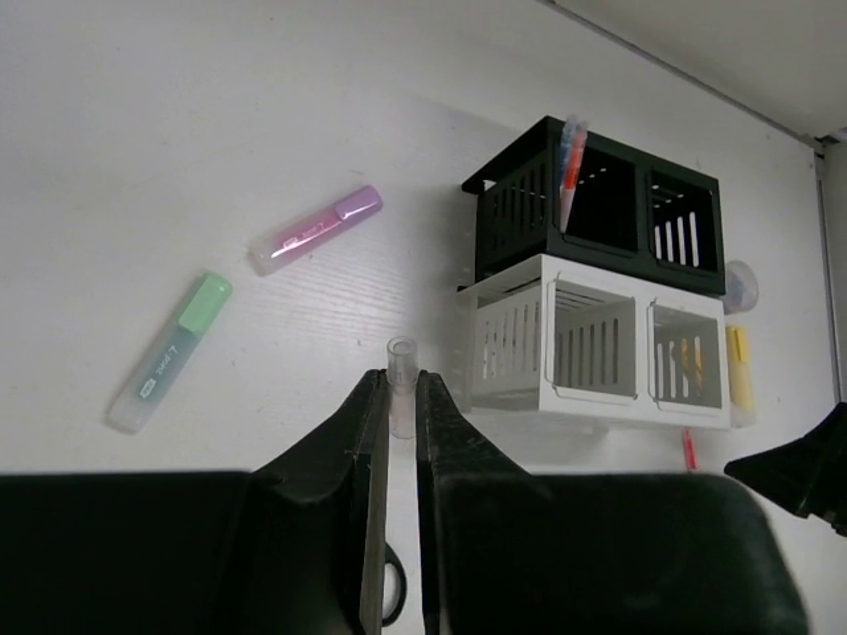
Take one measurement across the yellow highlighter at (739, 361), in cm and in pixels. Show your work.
Actual span: about 11.6 cm
Endpoints: (737, 326), (744, 425)
Span in pixels = sqrt((744 - 737)^2 + (425 - 326)^2) = 99 px
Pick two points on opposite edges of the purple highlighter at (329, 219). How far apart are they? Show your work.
Actual span: about 11.4 cm
Endpoints: (255, 261), (376, 193)
Span in pixels = sqrt((376 - 255)^2 + (261 - 193)^2) = 139 px
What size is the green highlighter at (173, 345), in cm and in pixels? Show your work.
Actual span: about 12.0 cm
Endpoints: (119, 428), (220, 276)
Span in pixels = sqrt((220 - 119)^2 + (428 - 276)^2) = 182 px
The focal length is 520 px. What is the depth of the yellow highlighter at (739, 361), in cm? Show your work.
Depth = focal length * actual span / span in pixels = 520 * 11.6 / 99 = 60.9 cm
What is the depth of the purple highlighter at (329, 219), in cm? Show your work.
Depth = focal length * actual span / span in pixels = 520 * 11.4 / 139 = 42.6 cm
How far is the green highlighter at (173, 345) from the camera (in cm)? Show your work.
Depth = focal length * actual span / span in pixels = 520 * 12.0 / 182 = 34.3 cm
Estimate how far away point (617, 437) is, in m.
0.522
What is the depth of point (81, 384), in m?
0.335
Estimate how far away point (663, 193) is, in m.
0.451
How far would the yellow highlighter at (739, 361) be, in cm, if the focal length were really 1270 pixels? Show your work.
Depth = focal length * actual span / span in pixels = 1270 * 11.6 / 99 = 148.8 cm
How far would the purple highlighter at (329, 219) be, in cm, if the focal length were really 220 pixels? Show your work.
Depth = focal length * actual span / span in pixels = 220 * 11.4 / 139 = 18.0 cm
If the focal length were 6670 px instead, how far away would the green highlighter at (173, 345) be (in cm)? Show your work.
Depth = focal length * actual span / span in pixels = 6670 * 12.0 / 182 = 439.8 cm
